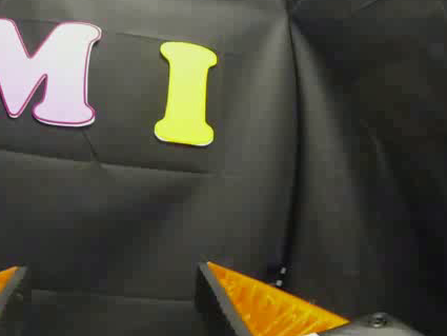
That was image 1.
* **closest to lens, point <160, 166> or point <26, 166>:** point <26, 166>
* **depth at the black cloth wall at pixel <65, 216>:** 67 cm
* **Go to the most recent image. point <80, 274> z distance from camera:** 68 cm
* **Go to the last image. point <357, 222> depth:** 73 cm
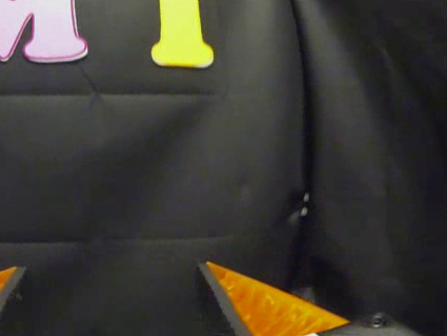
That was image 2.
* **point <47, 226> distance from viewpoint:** 64 cm
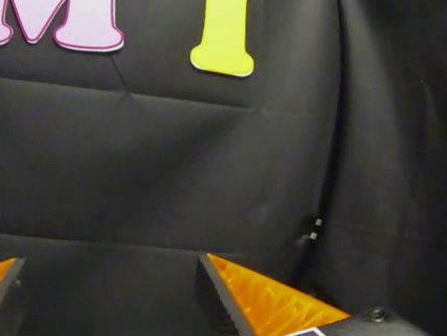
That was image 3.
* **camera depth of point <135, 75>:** 62 cm
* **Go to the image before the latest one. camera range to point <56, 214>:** 65 cm
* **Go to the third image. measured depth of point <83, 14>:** 55 cm
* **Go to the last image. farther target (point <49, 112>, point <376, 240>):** point <376, 240>
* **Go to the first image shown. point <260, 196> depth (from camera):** 87 cm
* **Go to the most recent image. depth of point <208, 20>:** 65 cm
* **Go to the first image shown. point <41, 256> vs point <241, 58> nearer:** point <41, 256>
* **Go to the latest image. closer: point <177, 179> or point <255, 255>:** point <177, 179>
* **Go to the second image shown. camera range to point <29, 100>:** 60 cm
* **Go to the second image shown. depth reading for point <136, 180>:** 71 cm
